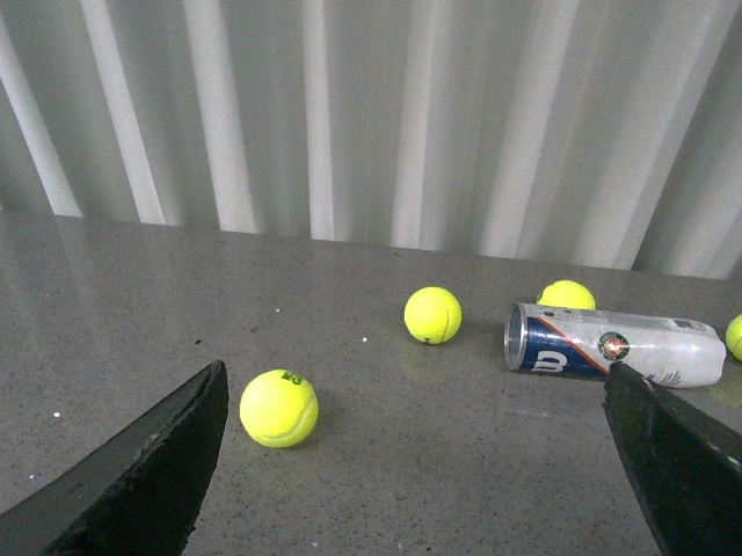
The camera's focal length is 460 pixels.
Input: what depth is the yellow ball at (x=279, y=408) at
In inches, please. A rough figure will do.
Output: About 15in.
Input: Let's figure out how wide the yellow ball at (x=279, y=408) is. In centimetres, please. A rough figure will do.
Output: About 6cm.
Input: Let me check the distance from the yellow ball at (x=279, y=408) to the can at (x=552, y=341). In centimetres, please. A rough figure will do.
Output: About 28cm.
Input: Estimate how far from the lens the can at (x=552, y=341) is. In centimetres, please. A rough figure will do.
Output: About 47cm.
